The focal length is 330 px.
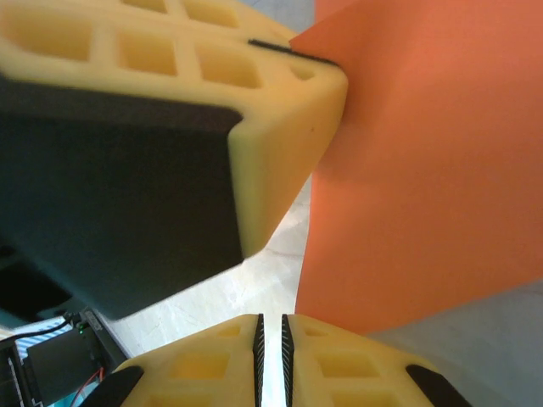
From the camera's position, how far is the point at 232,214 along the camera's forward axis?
0.052 meters

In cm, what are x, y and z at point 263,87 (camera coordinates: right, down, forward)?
(-0.1, -1.8, 5.0)

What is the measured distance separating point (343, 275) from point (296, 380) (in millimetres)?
29

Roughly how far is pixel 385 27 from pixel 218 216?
5.0 centimetres

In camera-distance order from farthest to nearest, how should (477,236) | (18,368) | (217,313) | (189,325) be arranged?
(18,368) > (189,325) > (217,313) > (477,236)

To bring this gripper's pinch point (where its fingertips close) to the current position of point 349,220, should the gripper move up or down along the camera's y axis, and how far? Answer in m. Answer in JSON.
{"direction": "up", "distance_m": 0.031}

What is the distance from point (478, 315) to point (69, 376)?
0.390 meters

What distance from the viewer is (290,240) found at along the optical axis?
10.2 centimetres

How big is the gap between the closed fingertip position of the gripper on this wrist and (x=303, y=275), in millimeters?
18

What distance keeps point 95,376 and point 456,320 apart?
0.392 m

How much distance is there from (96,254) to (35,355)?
0.374 m

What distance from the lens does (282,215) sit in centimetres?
6.7

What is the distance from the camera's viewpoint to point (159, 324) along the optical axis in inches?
8.45

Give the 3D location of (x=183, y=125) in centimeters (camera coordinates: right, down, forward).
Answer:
(-1.0, -0.9, 3.8)

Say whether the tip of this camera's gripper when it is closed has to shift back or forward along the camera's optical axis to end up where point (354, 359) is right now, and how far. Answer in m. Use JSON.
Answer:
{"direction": "back", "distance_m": 0.023}

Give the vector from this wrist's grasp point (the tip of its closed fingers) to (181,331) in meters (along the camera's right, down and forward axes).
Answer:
(-0.050, 0.037, 0.096)

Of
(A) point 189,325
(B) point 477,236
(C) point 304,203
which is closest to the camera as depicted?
(B) point 477,236

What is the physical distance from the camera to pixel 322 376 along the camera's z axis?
0.059 m

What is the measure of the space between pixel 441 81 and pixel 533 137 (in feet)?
0.058

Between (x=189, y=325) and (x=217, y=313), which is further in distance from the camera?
(x=189, y=325)

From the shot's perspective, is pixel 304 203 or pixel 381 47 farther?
pixel 304 203

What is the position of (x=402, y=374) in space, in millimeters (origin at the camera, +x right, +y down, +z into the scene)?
(24, 30, 59)

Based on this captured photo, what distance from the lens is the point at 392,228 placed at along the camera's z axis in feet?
0.239

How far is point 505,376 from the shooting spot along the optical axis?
2.54 inches

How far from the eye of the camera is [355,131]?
7.6 cm

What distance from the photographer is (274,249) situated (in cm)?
10.9

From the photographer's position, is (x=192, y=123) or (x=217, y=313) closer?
(x=192, y=123)
